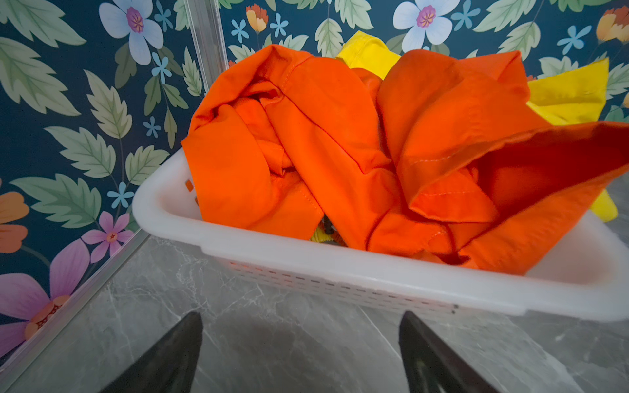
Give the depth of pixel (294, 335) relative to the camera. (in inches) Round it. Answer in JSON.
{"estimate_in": 7}
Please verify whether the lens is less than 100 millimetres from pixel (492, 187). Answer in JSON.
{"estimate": false}
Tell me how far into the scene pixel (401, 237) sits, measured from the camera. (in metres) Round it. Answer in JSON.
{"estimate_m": 0.16}
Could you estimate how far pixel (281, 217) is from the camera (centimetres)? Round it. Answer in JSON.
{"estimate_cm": 18}
